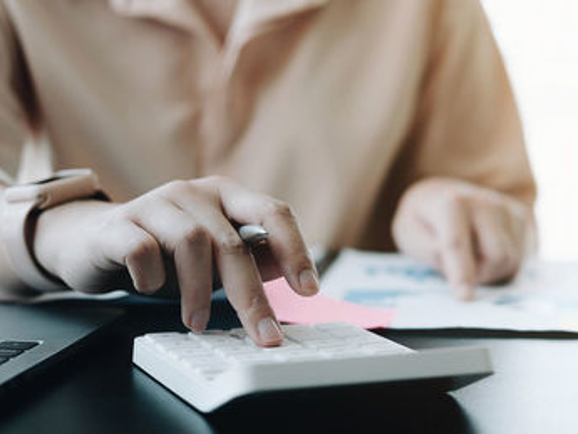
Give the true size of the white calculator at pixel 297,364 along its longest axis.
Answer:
16.2 centimeters.
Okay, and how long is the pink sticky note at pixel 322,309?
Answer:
7.7 centimeters.
